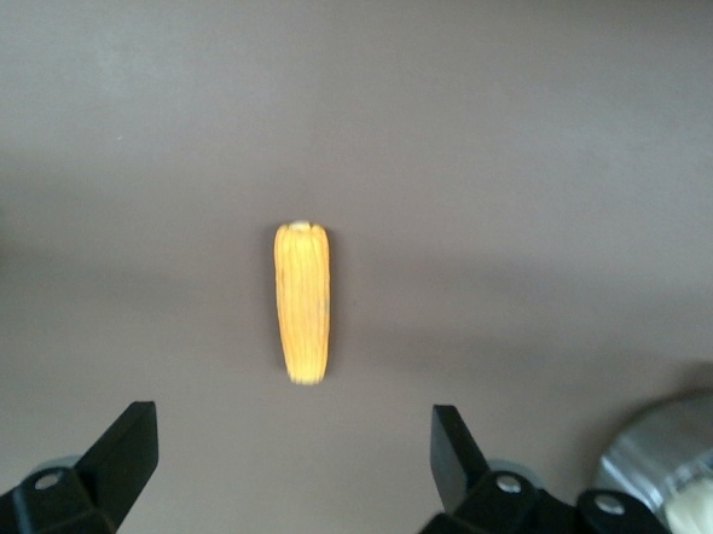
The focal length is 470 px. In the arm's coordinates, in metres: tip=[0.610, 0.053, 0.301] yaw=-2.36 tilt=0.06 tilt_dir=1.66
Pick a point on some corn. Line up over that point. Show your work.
Corn: at (300, 250)
Where the gripper would land: (325, 264)
Gap right in the image ~ -0.022 m
Gap up in the image ~ 0.015 m
Image right, in the arm's axes = (cos(yaw), sin(yaw)) = (cos(-2.36), sin(-2.36)) = (-0.710, -0.704)
Image up, in the arm's axes = (-sin(yaw), cos(yaw)) = (0.704, -0.710)
Move = gap right * image right + gap up * image up = -0.022 * (-0.710, -0.704) + 0.015 * (0.704, -0.710) = (0.026, 0.005) m
New position = tip + move = (0.610, 0.053) + (0.026, 0.005) = (0.636, 0.058) m
Distance to move = sqrt(0.026**2 + 0.005**2) = 0.026 m
Lined up before moving (within 0.02 m)? 0.026 >= 0.02, so no
